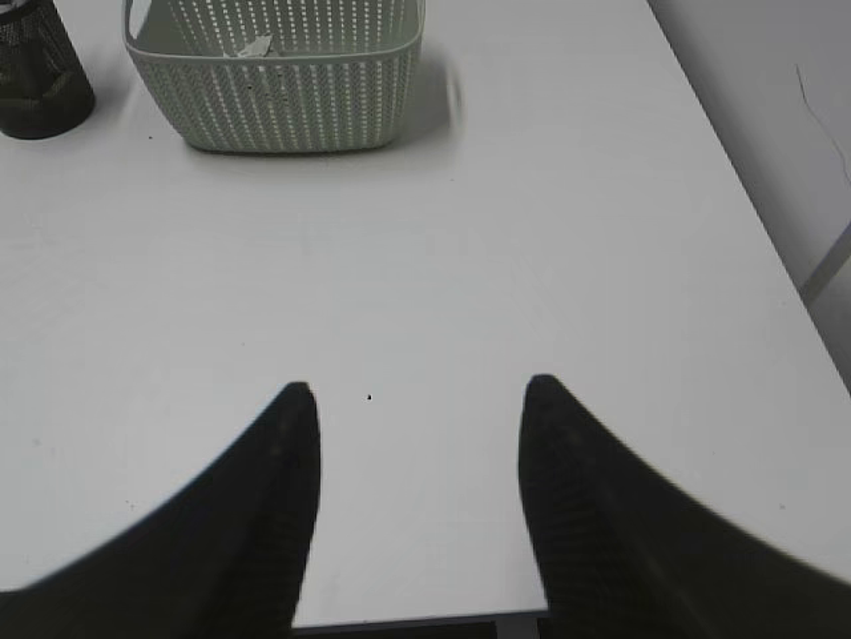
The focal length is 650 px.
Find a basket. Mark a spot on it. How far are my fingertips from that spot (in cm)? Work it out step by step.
Where the fingertips would meet: pixel (422, 432), depth ≈ 12.1 cm
Basket: pixel (281, 80), depth ≈ 43.3 cm
Forward = object depth − fingertip depth = 43.3 − 12.1 = 31.2 cm
Right of the fingertips ≈ -9.7 cm
Down from the fingertips ≈ -16.7 cm
Distance = √(forward² + right² + down²) = √(31.2² + (-9.7)² + (-16.7)²) = 36.7 cm
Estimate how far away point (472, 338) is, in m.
0.393
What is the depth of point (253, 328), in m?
0.399
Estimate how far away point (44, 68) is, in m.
0.484
